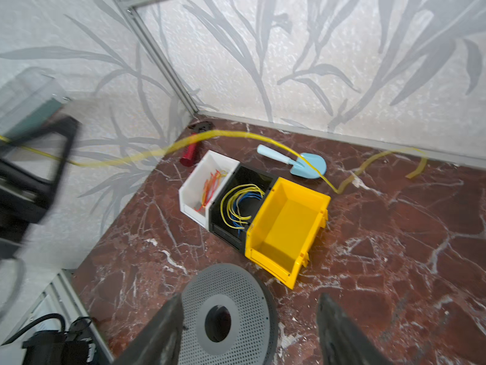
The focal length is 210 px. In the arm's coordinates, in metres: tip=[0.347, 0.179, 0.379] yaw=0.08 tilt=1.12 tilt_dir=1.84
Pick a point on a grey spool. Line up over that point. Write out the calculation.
Grey spool: at (223, 294)
Going straight down, the gripper lands at: (315, 329)
Error right in the picture ~ -0.157 m
Error up in the picture ~ 0.054 m
Picture right, in the arm's axes = (cos(yaw), sin(yaw)) = (cos(0.08), sin(0.08)) = (0.997, 0.080)
Picture up, in the arm's axes = (-sin(yaw), cos(yaw)) = (-0.080, 0.997)
Move = error right * picture right + error up * picture up = -0.157 * (0.997, 0.080) + 0.054 * (-0.080, 0.997) = (-0.161, 0.041) m
Target = tip + move = (0.347, 0.179) + (-0.161, 0.041) = (0.186, 0.220) m
Length of the move = sqrt((-0.161)**2 + 0.041**2) = 0.166 m
Already lined up (within 0.02 m)? 0.166 >= 0.02, so no
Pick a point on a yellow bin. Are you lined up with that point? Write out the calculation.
Yellow bin: at (292, 214)
Going straight down, the gripper lands at: (315, 329)
Error right in the picture ~ -0.012 m
Error up in the picture ~ 0.217 m
Picture right, in the arm's axes = (cos(yaw), sin(yaw)) = (cos(0.08), sin(0.08)) = (0.997, 0.080)
Picture up, in the arm's axes = (-sin(yaw), cos(yaw)) = (-0.080, 0.997)
Move = error right * picture right + error up * picture up = -0.012 * (0.997, 0.080) + 0.217 * (-0.080, 0.997) = (-0.029, 0.215) m
Target = tip + move = (0.347, 0.179) + (-0.029, 0.215) = (0.318, 0.394) m
Length of the move = sqrt((-0.029)**2 + 0.215**2) = 0.217 m
Lined up (within 0.02 m)? 0.217 >= 0.02, so no
